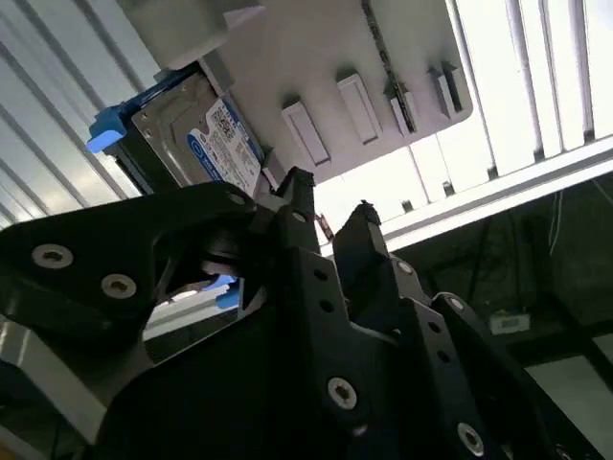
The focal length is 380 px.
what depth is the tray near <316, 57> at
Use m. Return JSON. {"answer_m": 0.282}
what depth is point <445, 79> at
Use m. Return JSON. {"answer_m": 0.267}
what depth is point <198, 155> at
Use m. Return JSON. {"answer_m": 0.204}
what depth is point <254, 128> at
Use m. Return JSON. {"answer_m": 0.310}
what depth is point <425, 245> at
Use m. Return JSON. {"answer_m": 1.341}
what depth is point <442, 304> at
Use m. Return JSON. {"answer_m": 0.113}
